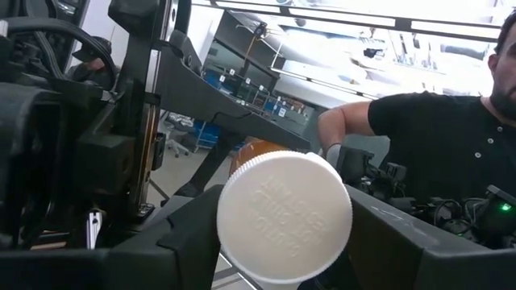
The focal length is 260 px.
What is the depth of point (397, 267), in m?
0.066
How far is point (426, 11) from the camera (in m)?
2.038
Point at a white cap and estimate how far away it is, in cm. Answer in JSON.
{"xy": [284, 217], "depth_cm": 9.0}
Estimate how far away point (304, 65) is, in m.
4.990
